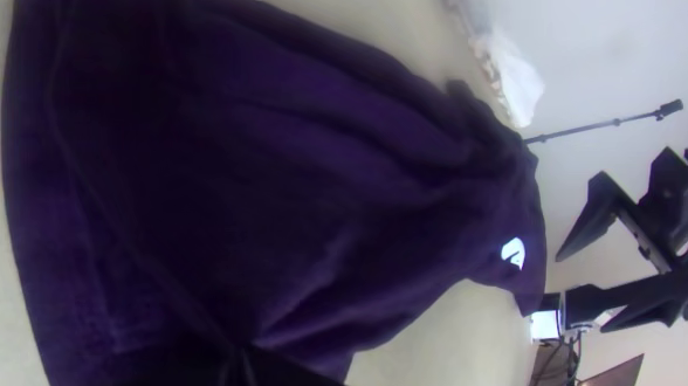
which nearer the spot at (x=150, y=107) vs the spot at (x=229, y=32): spot at (x=150, y=107)
measured depth of the spot at (x=274, y=27) (inches): 7.8
the spot at (x=19, y=139) range from camera (inches): 3.8
sensor-to-spot at (x=198, y=38) distance (inches): 6.2
depth at the spot at (x=100, y=254) (inches): 4.3
